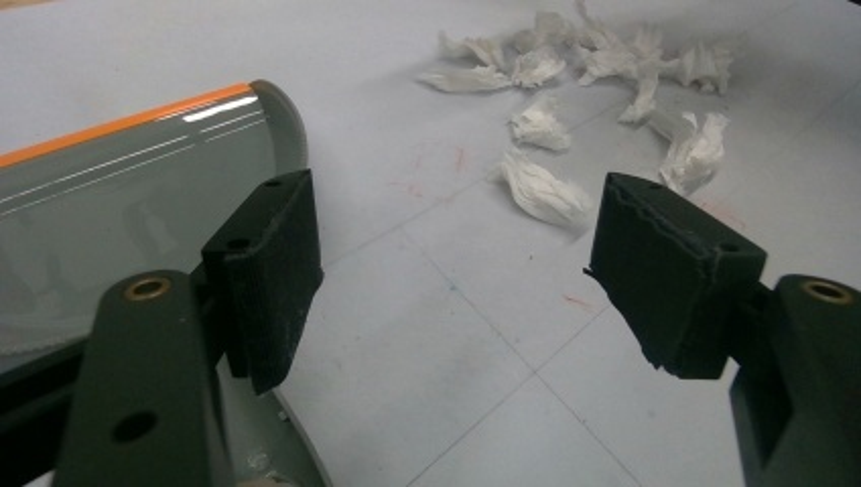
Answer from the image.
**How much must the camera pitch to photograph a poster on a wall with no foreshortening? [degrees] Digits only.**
53

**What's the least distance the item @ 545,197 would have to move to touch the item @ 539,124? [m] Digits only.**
0.026

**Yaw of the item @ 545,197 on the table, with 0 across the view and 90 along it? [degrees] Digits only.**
33

